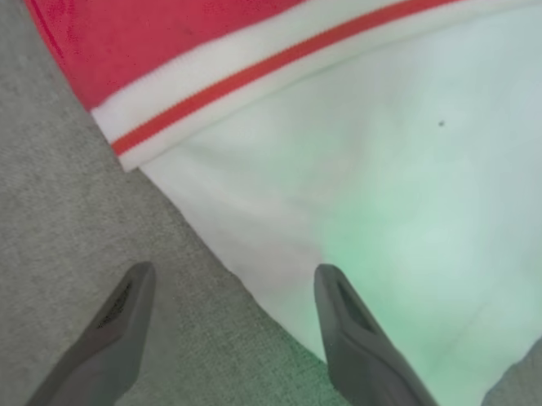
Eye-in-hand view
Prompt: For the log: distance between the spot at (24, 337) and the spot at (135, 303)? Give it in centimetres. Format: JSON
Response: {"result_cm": 4.9}

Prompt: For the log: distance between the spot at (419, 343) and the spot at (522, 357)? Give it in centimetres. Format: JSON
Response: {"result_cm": 3.9}

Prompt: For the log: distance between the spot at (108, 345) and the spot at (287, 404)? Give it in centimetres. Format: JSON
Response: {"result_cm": 6.7}

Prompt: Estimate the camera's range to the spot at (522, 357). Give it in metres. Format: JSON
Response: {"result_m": 0.132}

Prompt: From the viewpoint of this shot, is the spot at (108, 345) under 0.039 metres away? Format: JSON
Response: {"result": false}

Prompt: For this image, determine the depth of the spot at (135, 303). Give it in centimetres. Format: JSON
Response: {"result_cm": 8.9}

